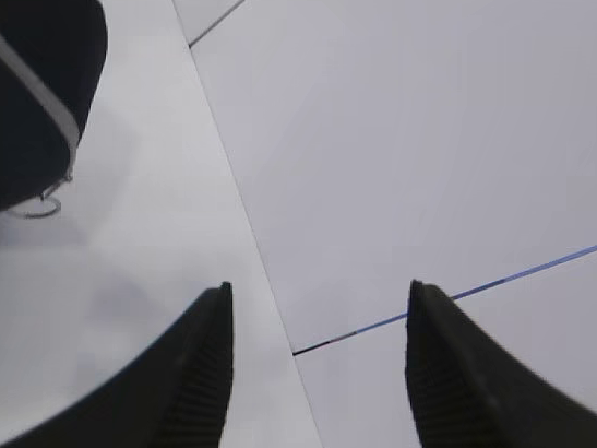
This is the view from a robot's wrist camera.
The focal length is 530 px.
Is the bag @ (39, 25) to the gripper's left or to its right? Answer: left
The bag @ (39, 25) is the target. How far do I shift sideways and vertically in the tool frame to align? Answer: left 12 cm / up 5 cm
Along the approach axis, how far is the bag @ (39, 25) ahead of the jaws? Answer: 15 cm
